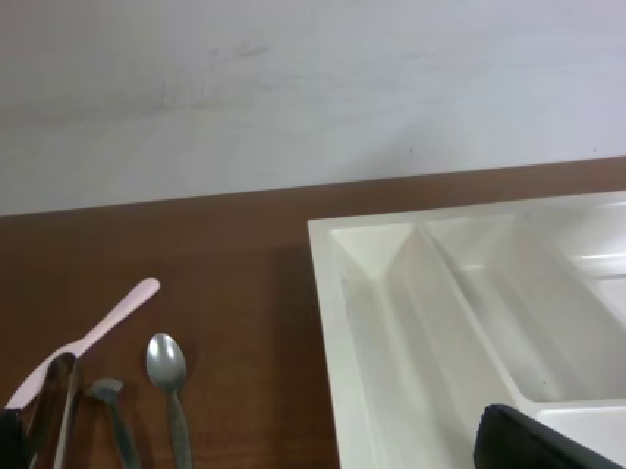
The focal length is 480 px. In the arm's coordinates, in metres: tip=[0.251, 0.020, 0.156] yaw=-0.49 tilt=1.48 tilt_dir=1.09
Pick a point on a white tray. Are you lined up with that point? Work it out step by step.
White tray: pixel (535, 305)
Spot straight below the gripper: below the picture
Error right in the picture ≈ 0.196 m
Error up in the picture ≈ 0.228 m
Picture right, in the arm's axes = (cos(yaw), sin(yaw)) = (cos(-0.49), sin(-0.49)) = (0.882, -0.471)
Picture up, in the arm's axes = (-sin(yaw), cos(yaw)) = (0.471, 0.882)
Move = error right · picture right + error up · picture up = 0.196 · (0.882, -0.471) + 0.228 · (0.471, 0.882) = (0.280, 0.109) m
New position = tip + move = (0.251, 0.020) + (0.280, 0.109) = (0.531, 0.129) m
Distance to move = √(0.280² + 0.109²) = 0.300 m
Lined up (within 0.02 m)? 0.300 ≥ 0.02, so no
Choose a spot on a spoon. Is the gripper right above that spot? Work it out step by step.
Spoon: pixel (163, 352)
Spot straight below the gripper: below the picture
Error right in the picture ≈ -0.081 m
Error up in the picture ≈ 0.188 m
Picture right, in the arm's axes = (cos(yaw), sin(yaw)) = (cos(-0.49), sin(-0.49)) = (0.882, -0.471)
Picture up, in the arm's axes = (-sin(yaw), cos(yaw)) = (0.471, 0.882)
Move = error right · picture right + error up · picture up = -0.081 · (0.882, -0.471) + 0.188 · (0.471, 0.882) = (0.017, 0.204) m
New position = tip + move = (0.251, 0.020) + (0.017, 0.204) = (0.268, 0.224) m
Distance to move = √(0.017² + 0.204²) = 0.205 m
Lined up (within 0.02 m)? 0.205 ≥ 0.02, so no
